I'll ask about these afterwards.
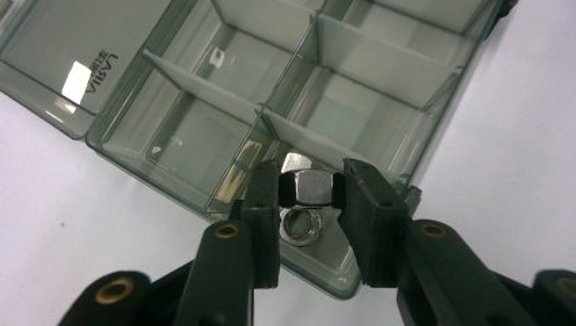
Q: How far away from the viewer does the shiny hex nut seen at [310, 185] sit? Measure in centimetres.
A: 8.4 centimeters.
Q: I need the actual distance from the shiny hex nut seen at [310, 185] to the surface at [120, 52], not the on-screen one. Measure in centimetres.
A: 16.2 centimeters.
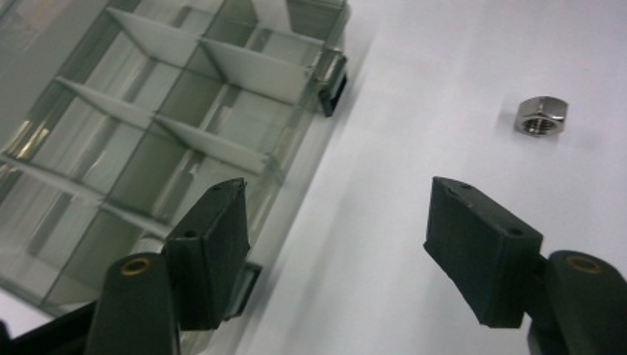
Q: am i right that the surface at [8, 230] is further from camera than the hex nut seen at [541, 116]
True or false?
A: True.
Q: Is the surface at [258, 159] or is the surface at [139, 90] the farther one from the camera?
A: The surface at [139, 90].
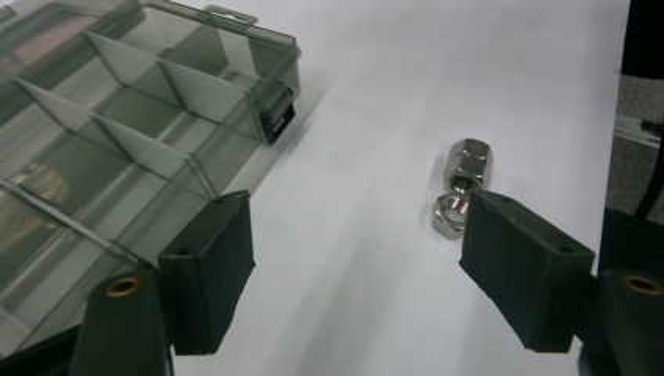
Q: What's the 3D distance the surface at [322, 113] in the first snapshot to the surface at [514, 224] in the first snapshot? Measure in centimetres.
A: 10.8 centimeters.
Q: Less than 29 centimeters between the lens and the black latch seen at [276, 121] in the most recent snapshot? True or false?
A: True.
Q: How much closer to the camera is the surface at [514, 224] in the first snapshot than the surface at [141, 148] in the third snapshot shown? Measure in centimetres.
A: 3.6 centimeters.
